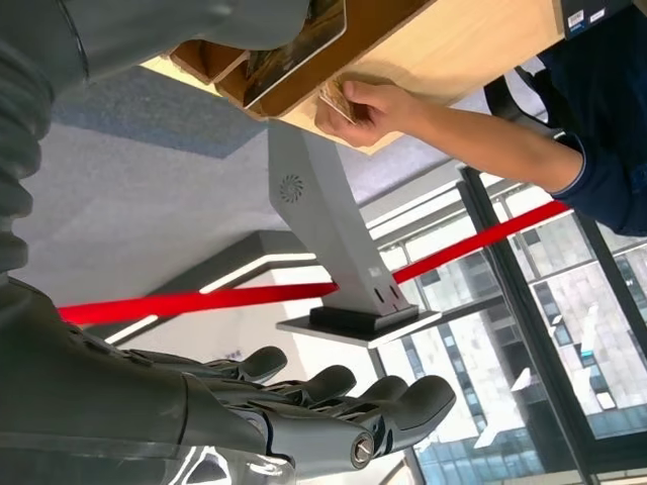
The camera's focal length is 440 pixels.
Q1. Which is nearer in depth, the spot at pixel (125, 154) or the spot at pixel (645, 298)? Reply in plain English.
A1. Out of the spot at pixel (125, 154) and the spot at pixel (645, 298), closest to the camera is the spot at pixel (125, 154).

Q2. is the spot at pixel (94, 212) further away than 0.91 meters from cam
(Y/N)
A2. Y.

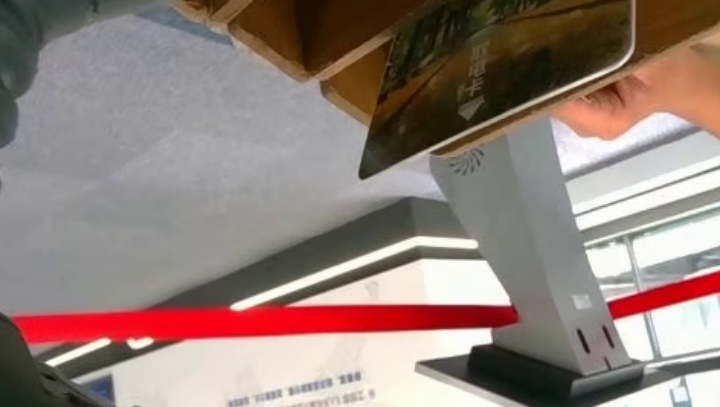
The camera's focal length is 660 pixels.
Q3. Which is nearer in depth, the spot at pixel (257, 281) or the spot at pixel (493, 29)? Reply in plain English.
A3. Out of the spot at pixel (257, 281) and the spot at pixel (493, 29), closest to the camera is the spot at pixel (493, 29).

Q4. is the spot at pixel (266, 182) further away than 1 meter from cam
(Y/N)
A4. Y.

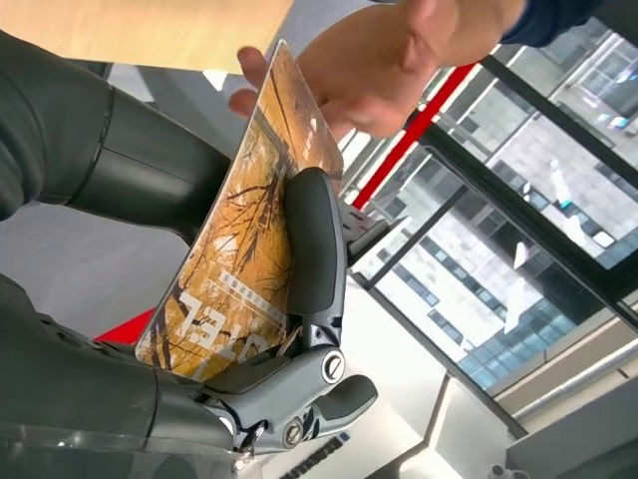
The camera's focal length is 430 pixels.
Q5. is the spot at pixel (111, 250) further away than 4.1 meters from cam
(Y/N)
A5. N.

